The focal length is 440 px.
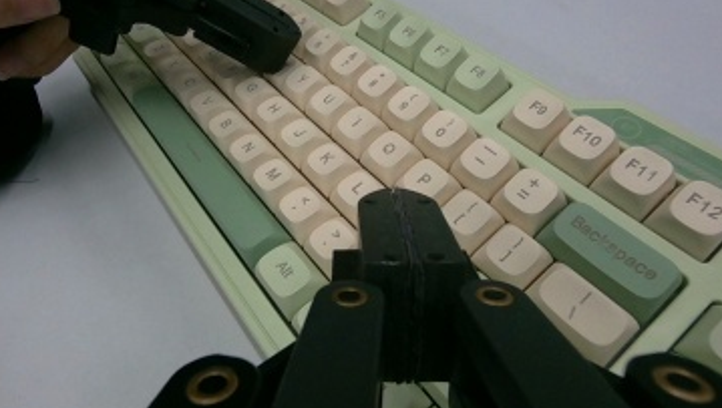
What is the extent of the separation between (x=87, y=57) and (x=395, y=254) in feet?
0.80

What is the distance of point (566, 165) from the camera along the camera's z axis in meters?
0.15

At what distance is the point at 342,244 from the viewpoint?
14.4cm

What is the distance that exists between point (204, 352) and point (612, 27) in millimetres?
245

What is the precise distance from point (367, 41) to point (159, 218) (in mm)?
125

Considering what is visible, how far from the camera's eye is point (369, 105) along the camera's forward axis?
0.18 m

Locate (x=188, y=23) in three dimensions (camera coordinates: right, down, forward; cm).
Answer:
(-6.8, -7.2, 17.0)

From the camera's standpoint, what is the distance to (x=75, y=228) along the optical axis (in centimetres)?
20.3

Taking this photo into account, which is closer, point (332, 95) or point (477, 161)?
point (477, 161)

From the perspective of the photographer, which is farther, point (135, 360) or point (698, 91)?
point (698, 91)

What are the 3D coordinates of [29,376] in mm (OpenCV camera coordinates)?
(-128, 66, 166)

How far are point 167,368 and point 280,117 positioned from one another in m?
0.10

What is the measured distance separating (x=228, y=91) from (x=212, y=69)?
0.02m

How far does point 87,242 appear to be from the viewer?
0.20 meters

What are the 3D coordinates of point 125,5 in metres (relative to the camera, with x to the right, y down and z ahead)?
(-0.085, -0.072, 0.154)

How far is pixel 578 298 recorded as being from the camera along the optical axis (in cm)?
12.2

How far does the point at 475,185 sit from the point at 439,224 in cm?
6.3

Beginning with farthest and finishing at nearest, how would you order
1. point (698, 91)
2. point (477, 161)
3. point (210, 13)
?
point (698, 91), point (210, 13), point (477, 161)

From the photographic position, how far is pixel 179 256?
0.19 m

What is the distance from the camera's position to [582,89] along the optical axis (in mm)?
204

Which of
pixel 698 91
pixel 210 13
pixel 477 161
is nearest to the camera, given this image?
pixel 477 161

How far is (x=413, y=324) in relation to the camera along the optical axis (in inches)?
3.01

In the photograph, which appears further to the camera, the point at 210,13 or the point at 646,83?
the point at 646,83
